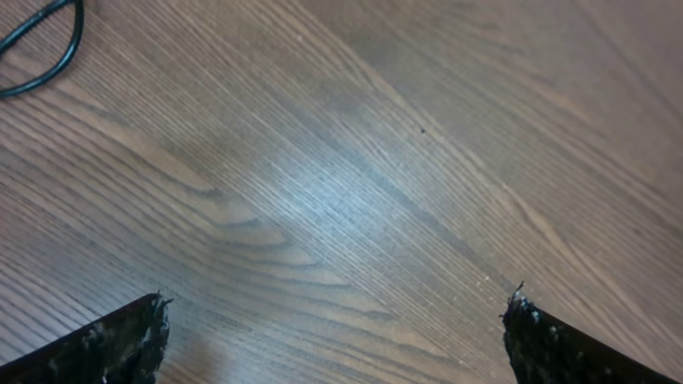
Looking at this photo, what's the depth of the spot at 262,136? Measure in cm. ~27.8 centimeters
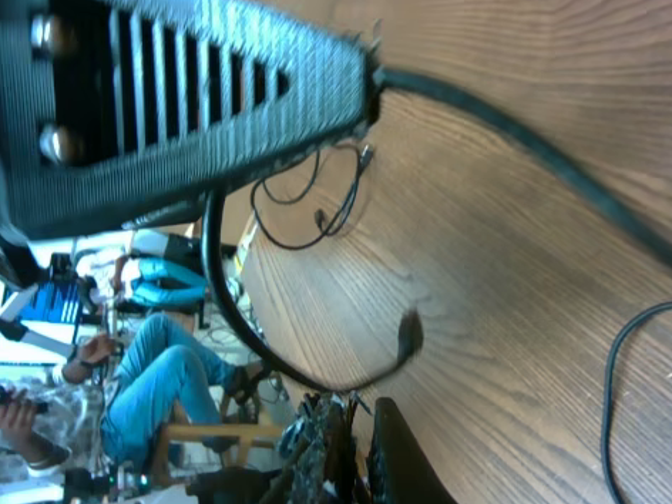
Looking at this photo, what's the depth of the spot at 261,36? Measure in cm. ~9.1 centimeters
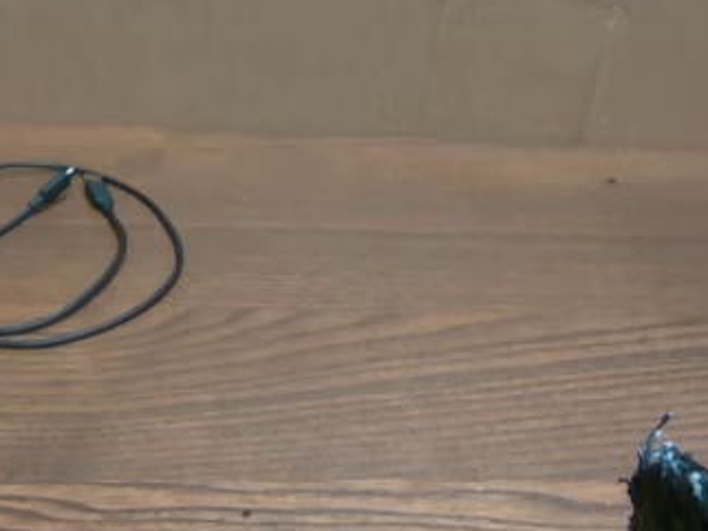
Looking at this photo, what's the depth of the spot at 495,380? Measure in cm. ~37.6 centimeters
